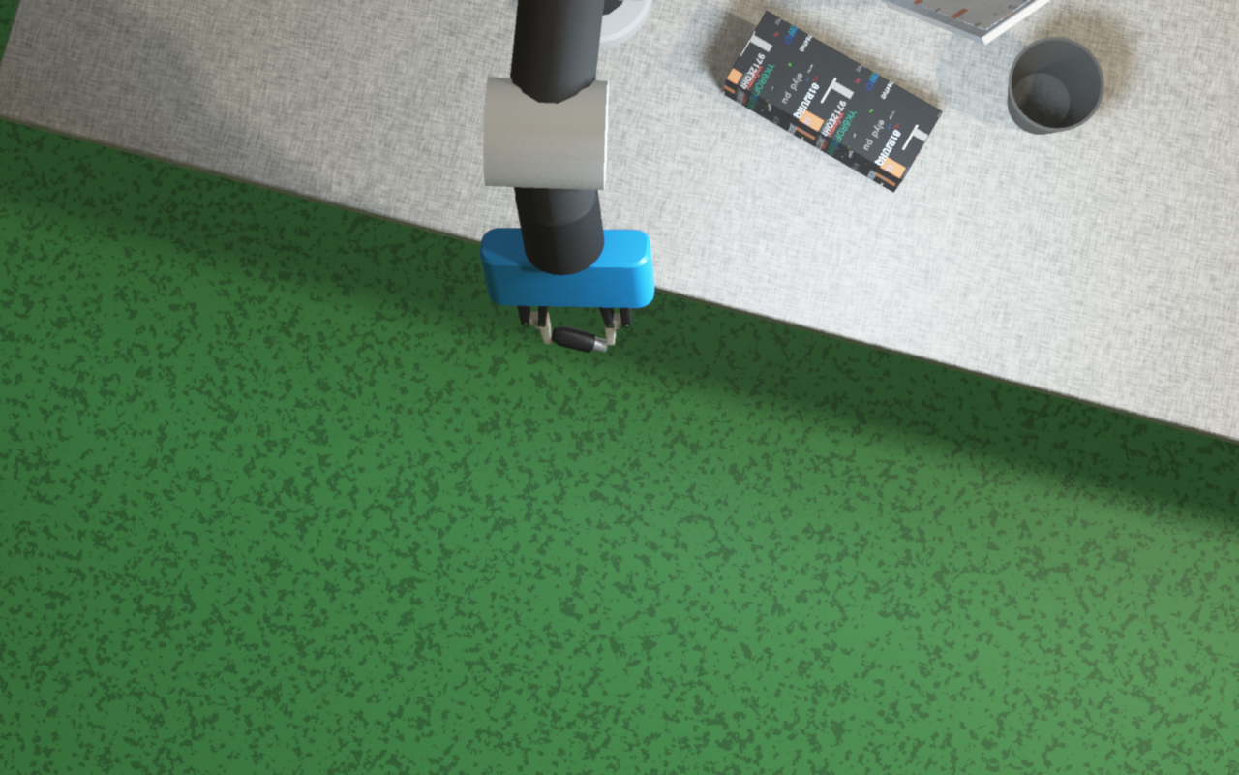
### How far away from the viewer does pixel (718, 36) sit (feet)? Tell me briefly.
6.5 feet from the camera.

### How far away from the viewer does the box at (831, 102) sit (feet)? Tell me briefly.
6.3 feet from the camera.

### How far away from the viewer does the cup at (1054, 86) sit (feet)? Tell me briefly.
6.5 feet from the camera.

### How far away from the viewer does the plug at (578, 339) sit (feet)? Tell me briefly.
6.1 feet from the camera.

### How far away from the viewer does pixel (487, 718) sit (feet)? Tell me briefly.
9.2 feet from the camera.

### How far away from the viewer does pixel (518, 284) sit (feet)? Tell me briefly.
5.8 feet from the camera.

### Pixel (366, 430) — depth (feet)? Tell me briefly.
About 9.4 feet from the camera.

